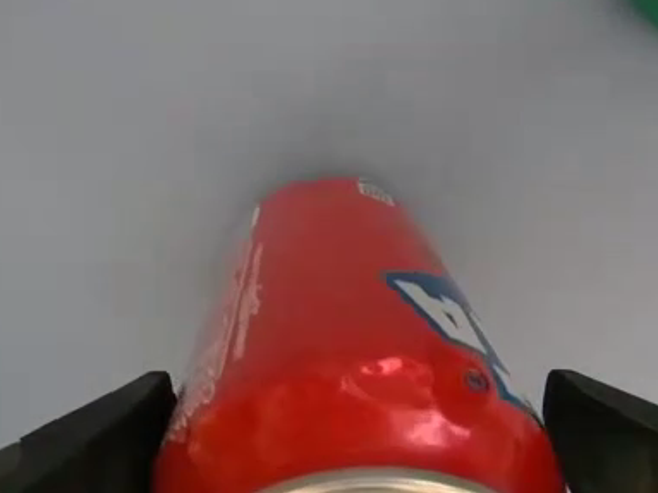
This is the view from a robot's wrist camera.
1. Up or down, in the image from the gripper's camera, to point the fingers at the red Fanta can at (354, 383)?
Up.
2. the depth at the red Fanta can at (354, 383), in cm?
7.3 centimeters.
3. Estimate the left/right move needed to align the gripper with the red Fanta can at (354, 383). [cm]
Left: 0.4 centimeters.
